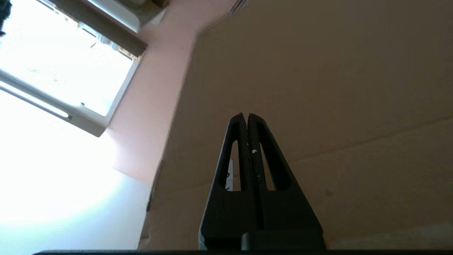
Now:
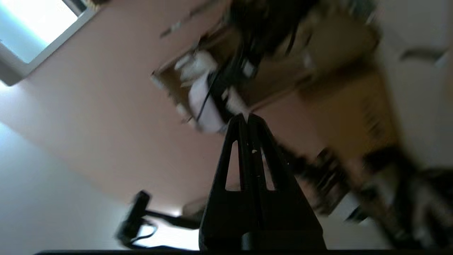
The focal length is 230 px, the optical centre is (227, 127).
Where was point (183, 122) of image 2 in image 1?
hidden
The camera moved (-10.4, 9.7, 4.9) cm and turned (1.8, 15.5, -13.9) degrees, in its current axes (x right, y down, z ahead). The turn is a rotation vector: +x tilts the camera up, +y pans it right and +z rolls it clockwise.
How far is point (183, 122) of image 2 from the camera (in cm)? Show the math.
In image 1: hidden, so can't triangulate
Depth ~ 189.6 cm
